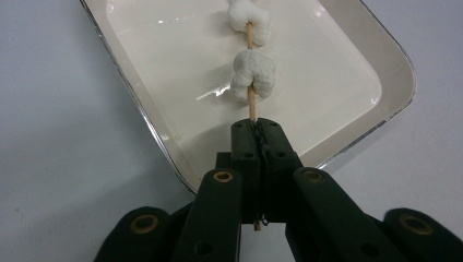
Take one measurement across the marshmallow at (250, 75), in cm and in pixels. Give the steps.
Real span ≈ 1.6 cm
Edge pixels: (236, 74), (274, 78)
Apparent span = √((274 - 236)² + (78 - 74)²) = 38 px
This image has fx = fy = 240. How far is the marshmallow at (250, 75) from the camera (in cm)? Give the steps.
Distance from the camera = focal length · real span / apparent span = 240 · 1.6 / 38 = 10.1 cm
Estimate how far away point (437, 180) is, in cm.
13.9
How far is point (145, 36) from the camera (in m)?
0.130
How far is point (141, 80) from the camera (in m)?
0.120
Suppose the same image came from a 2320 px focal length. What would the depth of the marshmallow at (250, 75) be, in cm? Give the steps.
Distance from the camera = focal length · real span / apparent span = 2320 · 1.6 / 38 = 97.7 cm
